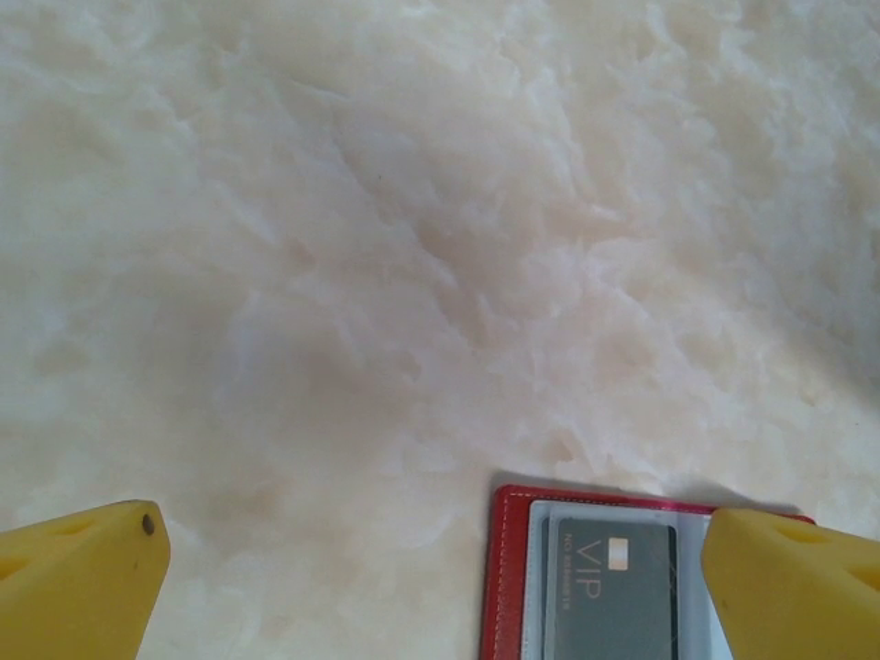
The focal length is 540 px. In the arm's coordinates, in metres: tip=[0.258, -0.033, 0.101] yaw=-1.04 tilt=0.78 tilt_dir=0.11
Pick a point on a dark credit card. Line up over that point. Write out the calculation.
Dark credit card: at (608, 589)
Spot straight below the gripper: (328, 500)
Offset right in the picture: about 0.102 m
Offset up in the picture: about -0.032 m
Picture right, in the arm's axes = (cos(yaw), sin(yaw)) = (cos(-1.04), sin(-1.04)) = (0.506, -0.862)
Picture up, in the arm's axes = (-sin(yaw), cos(yaw)) = (0.862, 0.506)
Move = offset right * picture right + offset up * picture up = 0.102 * (0.506, -0.862) + (-0.032) * (0.862, 0.506) = (0.024, -0.104) m
New position = tip + move = (0.258, -0.033) + (0.024, -0.104) = (0.282, -0.137) m
Length of the move = sqrt(0.024^2 + (-0.104)^2) = 0.107 m
Lined up before moving (within 0.02 m)? 0.107 >= 0.02, so no
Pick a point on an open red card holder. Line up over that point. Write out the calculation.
Open red card holder: at (510, 571)
Spot straight below the gripper: (328, 500)
Offset right in the picture: about 0.065 m
Offset up in the picture: about -0.024 m
Picture right, in the arm's axes = (cos(yaw), sin(yaw)) = (cos(-1.04), sin(-1.04)) = (0.506, -0.862)
Picture up, in the arm's axes = (-sin(yaw), cos(yaw)) = (0.862, 0.506)
Move = offset right * picture right + offset up * picture up = 0.065 * (0.506, -0.862) + (-0.024) * (0.862, 0.506) = (0.012, -0.068) m
New position = tip + move = (0.258, -0.033) + (0.012, -0.068) = (0.270, -0.101) m
Length of the move = sqrt(0.012^2 + (-0.068)^2) = 0.069 m
Lined up before moving (within 0.02 m)? 0.069 >= 0.02, so no
